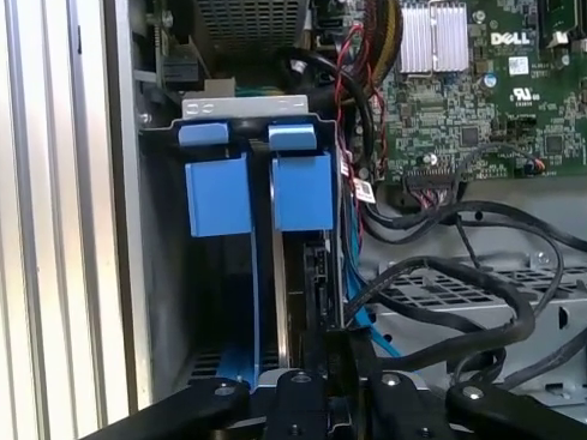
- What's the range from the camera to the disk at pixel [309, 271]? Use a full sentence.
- From the lens, the disk at pixel [309, 271] is about 177 millimeters away.
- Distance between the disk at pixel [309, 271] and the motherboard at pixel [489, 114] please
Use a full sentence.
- The motherboard at pixel [489, 114] lies at a distance from the disk at pixel [309, 271] of about 201 millimeters.
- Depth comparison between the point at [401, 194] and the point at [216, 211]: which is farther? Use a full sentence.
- Given the point at [401, 194] and the point at [216, 211], the farther one from the lens is the point at [401, 194].
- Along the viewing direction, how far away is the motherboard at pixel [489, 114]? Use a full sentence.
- From the viewpoint of this photo, the motherboard at pixel [489, 114] is 309 millimeters away.
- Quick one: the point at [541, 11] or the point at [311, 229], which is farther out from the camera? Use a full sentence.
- Between the point at [311, 229] and the point at [541, 11], the more distant from the lens is the point at [541, 11].
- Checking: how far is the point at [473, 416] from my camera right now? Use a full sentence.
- The image puts the point at [473, 416] at a depth of 95 millimeters.
